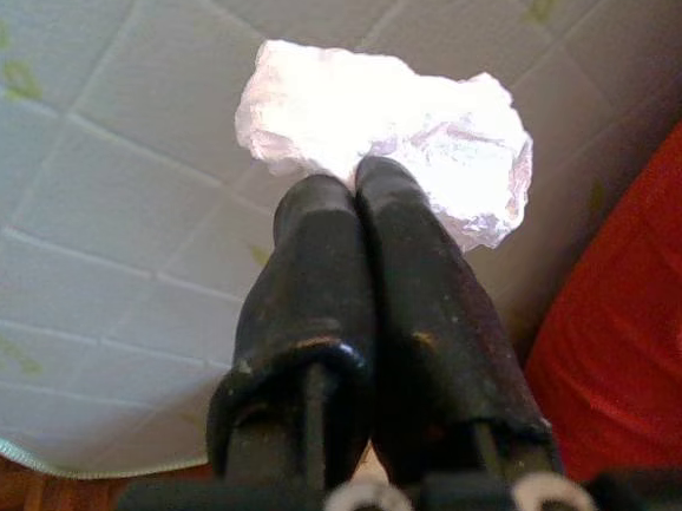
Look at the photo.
- quick q: the crumpled white paper wad located at (380, 128) farther from cam than the spot at (565, 490)? Return a boolean.
- true
- How far is the spot at (170, 92) from where the picture was taken in metres?
- 0.272 m
- What is the distance between the camera and the spot at (517, 18) in metres?
- 0.280 m
